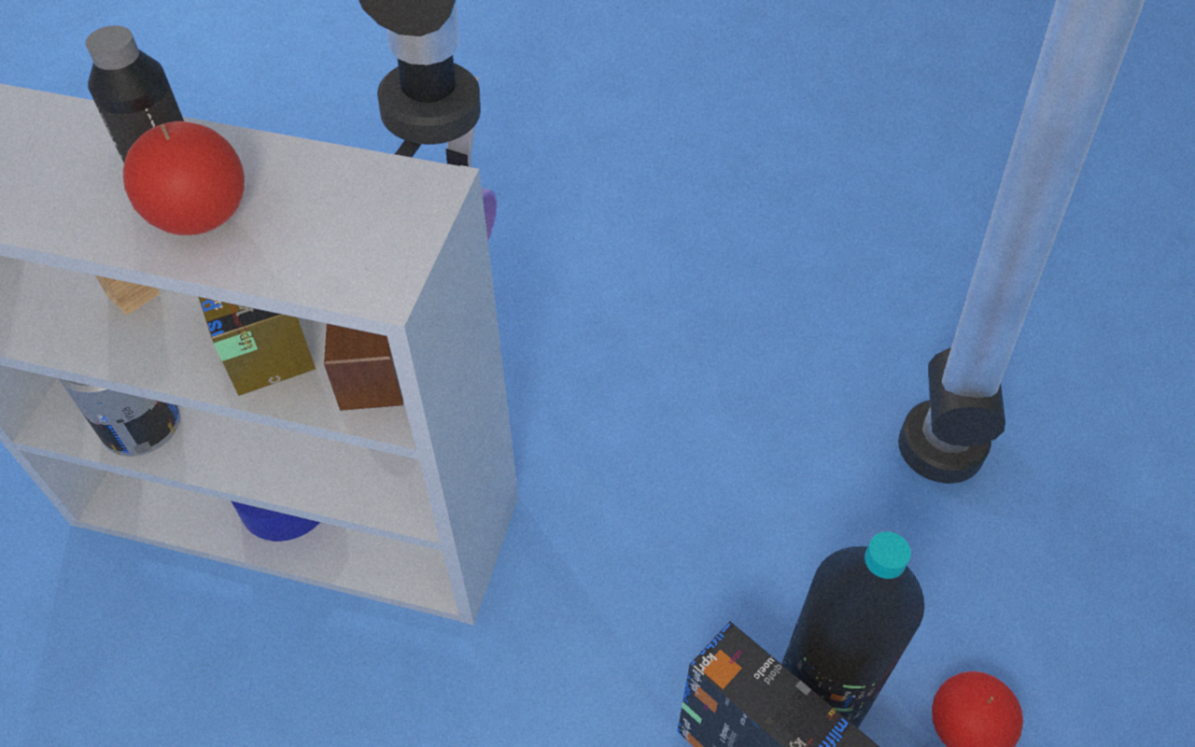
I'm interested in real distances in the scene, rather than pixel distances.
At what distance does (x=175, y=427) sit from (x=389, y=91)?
0.384 metres

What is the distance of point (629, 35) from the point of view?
1.644m

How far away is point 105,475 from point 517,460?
1.472 ft

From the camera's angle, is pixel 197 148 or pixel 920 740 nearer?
pixel 197 148

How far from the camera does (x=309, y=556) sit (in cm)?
109.3

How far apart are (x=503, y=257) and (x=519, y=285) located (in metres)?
0.053

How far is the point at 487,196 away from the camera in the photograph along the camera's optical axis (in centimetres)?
98.4

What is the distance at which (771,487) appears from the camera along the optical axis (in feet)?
3.798

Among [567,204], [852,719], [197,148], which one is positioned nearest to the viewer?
[197,148]

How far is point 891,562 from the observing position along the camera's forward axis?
2.499 ft

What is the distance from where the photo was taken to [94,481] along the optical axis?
3.719 feet

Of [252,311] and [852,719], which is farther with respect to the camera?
[852,719]

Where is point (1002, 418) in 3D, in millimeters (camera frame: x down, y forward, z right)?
(46, 1064, 408)

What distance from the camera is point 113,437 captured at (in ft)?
3.132

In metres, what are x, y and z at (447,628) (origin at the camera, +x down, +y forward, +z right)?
(0.257, 1.060, -0.151)

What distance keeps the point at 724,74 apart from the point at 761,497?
2.392ft

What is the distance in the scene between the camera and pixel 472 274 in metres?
0.809
